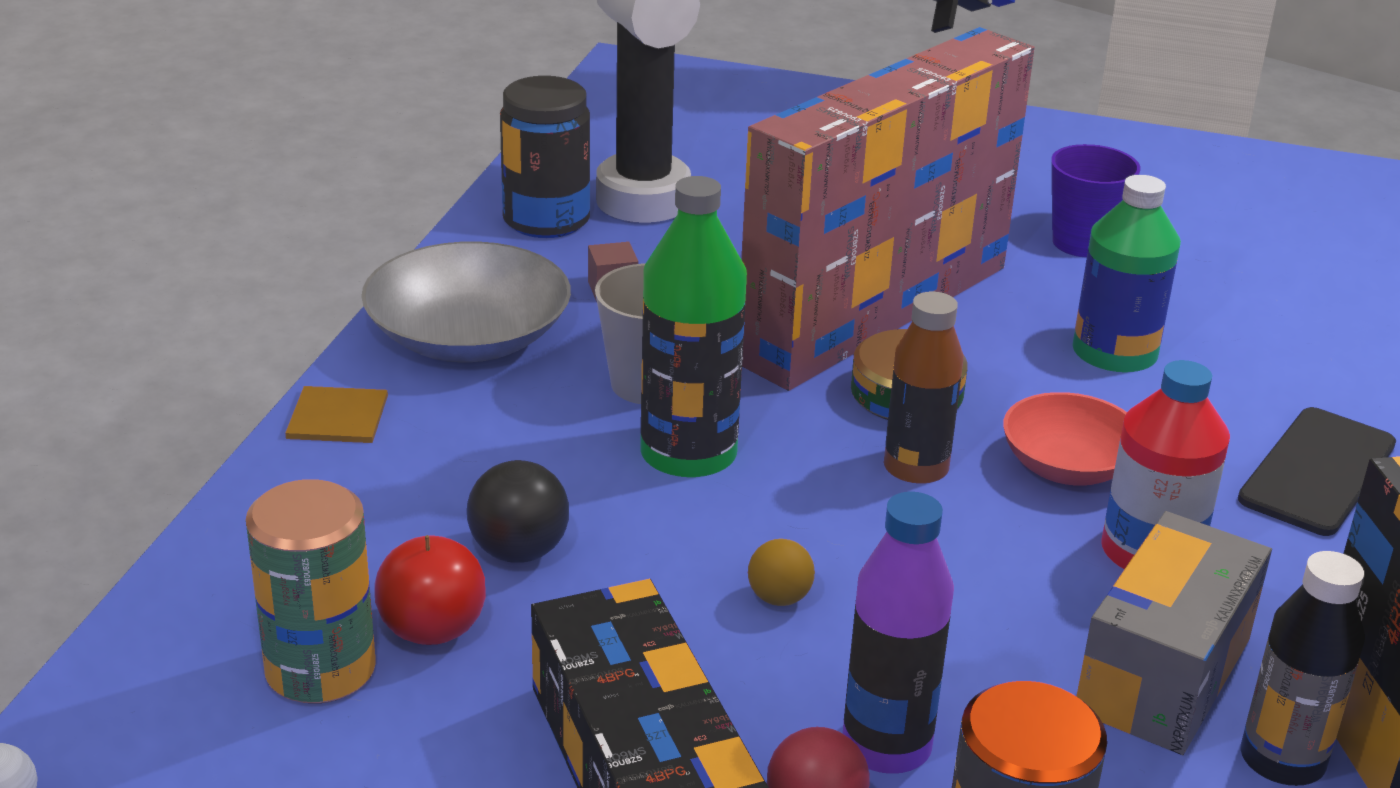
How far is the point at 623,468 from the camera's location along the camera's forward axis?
1.32 metres

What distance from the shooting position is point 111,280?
3.11 metres

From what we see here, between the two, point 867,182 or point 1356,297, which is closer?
point 867,182

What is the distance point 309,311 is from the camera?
3046mm

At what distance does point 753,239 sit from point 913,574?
0.43 meters

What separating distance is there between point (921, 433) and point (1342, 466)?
310 mm

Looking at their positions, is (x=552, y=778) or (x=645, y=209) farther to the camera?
(x=645, y=209)

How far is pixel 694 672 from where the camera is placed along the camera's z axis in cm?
104.5

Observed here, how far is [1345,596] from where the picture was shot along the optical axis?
1017 mm

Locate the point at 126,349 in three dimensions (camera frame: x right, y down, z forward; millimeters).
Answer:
(-897, -70, 2932)

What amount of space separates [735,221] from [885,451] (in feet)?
1.24

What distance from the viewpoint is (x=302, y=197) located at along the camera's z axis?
3.38m

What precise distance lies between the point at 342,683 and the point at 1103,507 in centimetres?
53.7

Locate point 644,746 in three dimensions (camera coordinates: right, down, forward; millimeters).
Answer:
(-29, 187, 995)

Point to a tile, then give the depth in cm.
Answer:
[337, 414], 135.8 cm

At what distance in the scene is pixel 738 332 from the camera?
1.27 meters

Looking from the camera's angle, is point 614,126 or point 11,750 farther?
point 614,126

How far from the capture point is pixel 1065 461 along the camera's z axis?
134.0 centimetres
